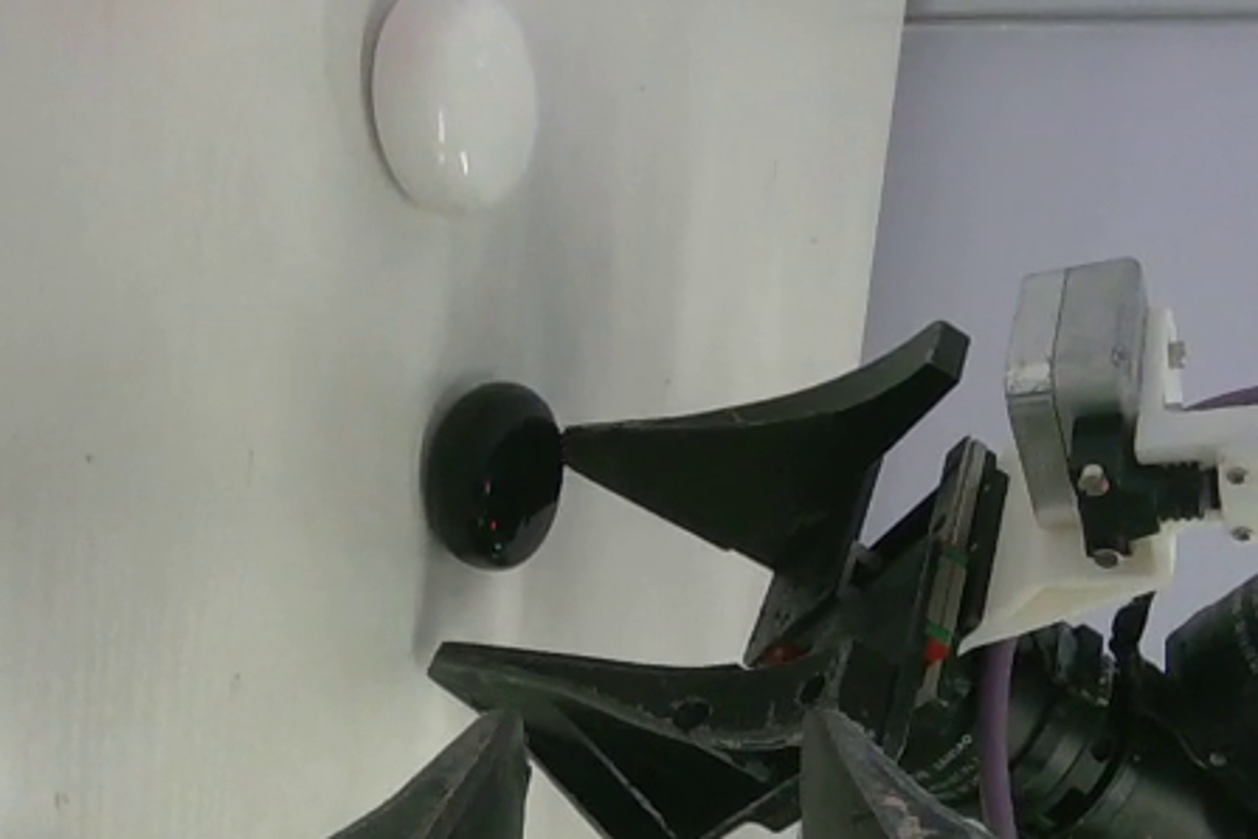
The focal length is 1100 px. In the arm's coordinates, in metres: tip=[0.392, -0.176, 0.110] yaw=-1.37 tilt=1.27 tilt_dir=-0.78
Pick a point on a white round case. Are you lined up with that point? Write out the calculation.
White round case: pixel (454, 94)
Where the gripper would land if it went straight down: (85, 634)
Error right in the picture ≈ 0.094 m
Error up in the picture ≈ 0.091 m
Picture right, in the arm's axes = (cos(yaw), sin(yaw)) = (cos(-1.37), sin(-1.37)) = (0.199, -0.980)
Picture up, in the arm's axes = (-sin(yaw), cos(yaw)) = (0.980, 0.199)
Move = error right × picture right + error up × picture up = 0.094 × (0.199, -0.980) + 0.091 × (0.980, 0.199) = (0.108, -0.074) m
Target = tip + move = (0.392, -0.176) + (0.108, -0.074) = (0.500, -0.250) m
Distance to move = √(0.108² + (-0.074)²) = 0.131 m
Lined up (within 0.02 m)? 0.131 ≥ 0.02, so no
